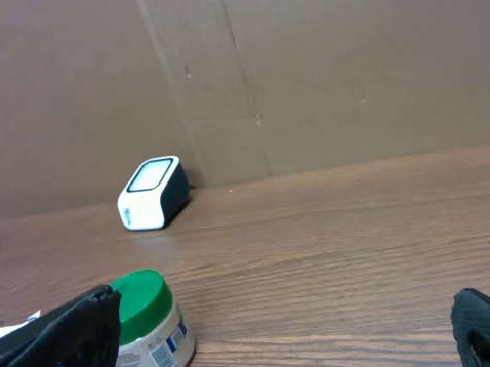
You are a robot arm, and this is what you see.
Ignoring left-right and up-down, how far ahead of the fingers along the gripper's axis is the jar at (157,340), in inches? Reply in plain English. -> The gripper's remaining advance to be level with the jar at (157,340) is 4.8in.
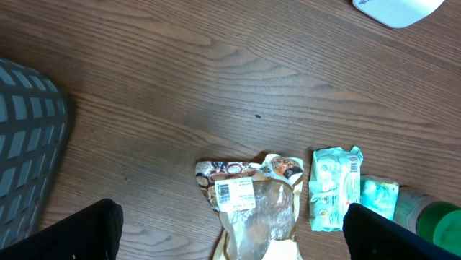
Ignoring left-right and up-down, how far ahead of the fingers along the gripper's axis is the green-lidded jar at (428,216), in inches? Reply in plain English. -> The gripper's remaining advance to be level with the green-lidded jar at (428,216) is 6.0in.
